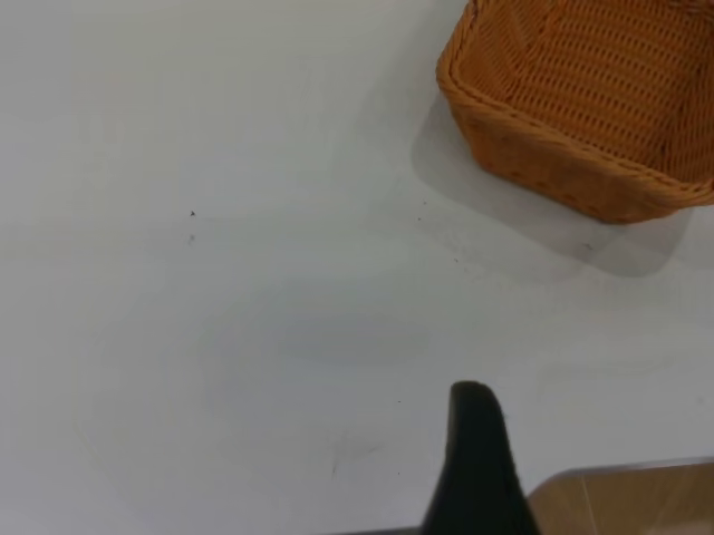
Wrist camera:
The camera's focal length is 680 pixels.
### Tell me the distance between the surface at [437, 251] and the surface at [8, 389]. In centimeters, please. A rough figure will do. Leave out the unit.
29

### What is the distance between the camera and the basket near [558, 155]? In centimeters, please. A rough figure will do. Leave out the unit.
43

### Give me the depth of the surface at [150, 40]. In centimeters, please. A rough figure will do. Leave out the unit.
57

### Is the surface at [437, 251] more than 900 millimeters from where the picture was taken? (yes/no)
No.

